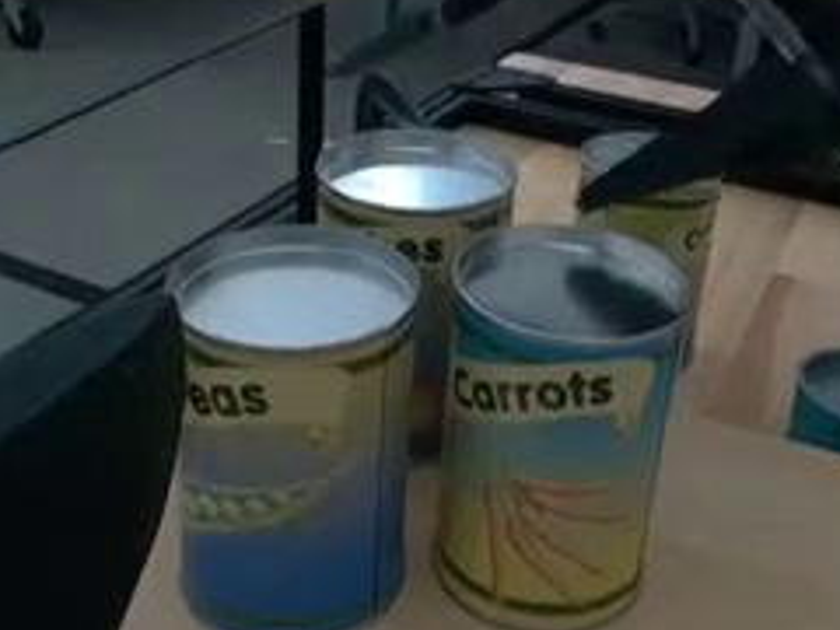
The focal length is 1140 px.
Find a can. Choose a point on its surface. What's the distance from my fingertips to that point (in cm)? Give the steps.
Where the fingertips would meet: at (610, 367), depth ≈ 11.0 cm
Can: at (572, 292), depth ≈ 31.5 cm
Forward = object depth - fingertip depth = 31.5 - 11.0 = 20.5 cm
Right of the fingertips ≈ 0.9 cm
Down from the fingertips ≈ 1.5 cm
Total distance = √(forward² + right² + down²) = √(20.5² + 0.9² + 1.5²) = 20.6 cm
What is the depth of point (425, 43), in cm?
369.0
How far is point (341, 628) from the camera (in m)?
0.323
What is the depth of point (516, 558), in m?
0.316
